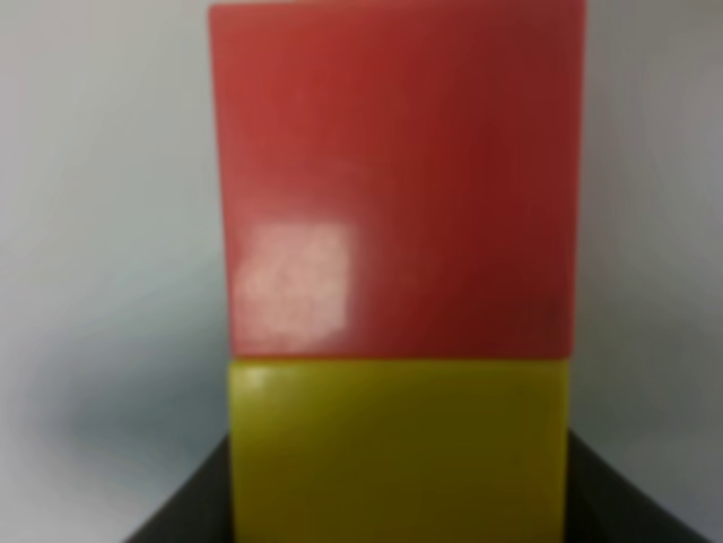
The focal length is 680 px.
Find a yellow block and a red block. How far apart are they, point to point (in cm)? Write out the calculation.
Yellow block: pixel (395, 453), depth ≈ 9.2 cm
Red block: pixel (395, 170), depth ≈ 8.7 cm
Gap across the image ≈ 3.7 cm
Depth gap = 9.2 - 8.7 = 0.5 cm
Distance = sqrt(gap across the image^2 + depth gap^2) = sqrt(3.7^2 + 0.5^2) = 3.7 cm
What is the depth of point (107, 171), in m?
0.120
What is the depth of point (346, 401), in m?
0.092
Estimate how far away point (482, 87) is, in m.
0.085
